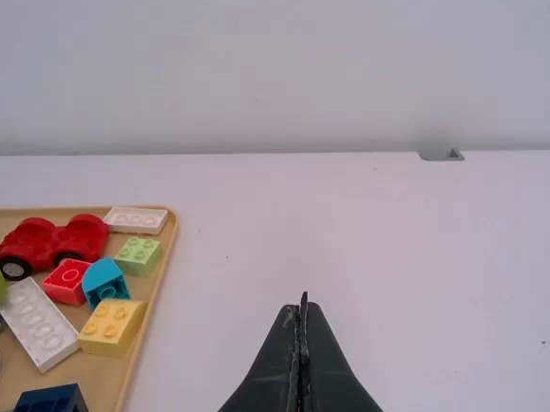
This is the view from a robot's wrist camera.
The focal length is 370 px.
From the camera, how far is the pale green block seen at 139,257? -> 34.6 centimetres
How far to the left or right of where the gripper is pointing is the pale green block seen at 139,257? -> left 14.5 centimetres
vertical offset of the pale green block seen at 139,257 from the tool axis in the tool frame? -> down 13.6 centimetres
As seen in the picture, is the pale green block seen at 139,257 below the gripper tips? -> no
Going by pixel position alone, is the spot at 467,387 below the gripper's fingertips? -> yes
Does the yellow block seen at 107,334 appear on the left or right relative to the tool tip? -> left
